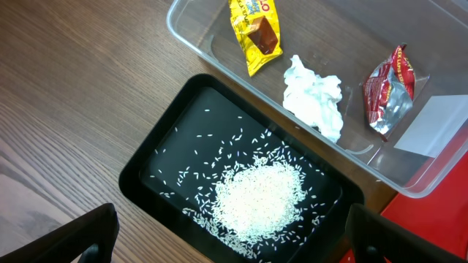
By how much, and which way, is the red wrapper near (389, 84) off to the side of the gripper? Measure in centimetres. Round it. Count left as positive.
-18
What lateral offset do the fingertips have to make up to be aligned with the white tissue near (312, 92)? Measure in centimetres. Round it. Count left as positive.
-10
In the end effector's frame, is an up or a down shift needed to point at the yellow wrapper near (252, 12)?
up
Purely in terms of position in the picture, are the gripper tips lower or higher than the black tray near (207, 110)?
lower
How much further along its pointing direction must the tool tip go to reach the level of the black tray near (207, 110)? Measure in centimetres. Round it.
24
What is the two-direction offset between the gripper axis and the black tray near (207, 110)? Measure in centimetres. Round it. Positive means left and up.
4, -5
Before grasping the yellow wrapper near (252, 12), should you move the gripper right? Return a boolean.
true
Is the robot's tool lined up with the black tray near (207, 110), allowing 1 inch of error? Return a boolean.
false
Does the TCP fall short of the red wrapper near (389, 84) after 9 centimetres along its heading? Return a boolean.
true
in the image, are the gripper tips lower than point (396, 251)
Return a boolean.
false
